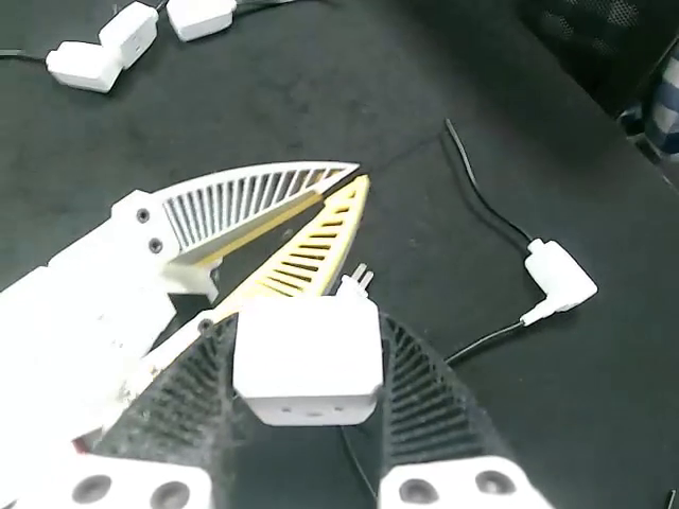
- the spot at pixel 296,340 depth value: 11 cm.
- the spot at pixel 517,349 depth value: 37 cm.
- the spot at pixel 396,42 depth value: 45 cm.
- the spot at pixel 255,320 depth value: 11 cm.
- the spot at pixel 491,25 depth value: 47 cm.
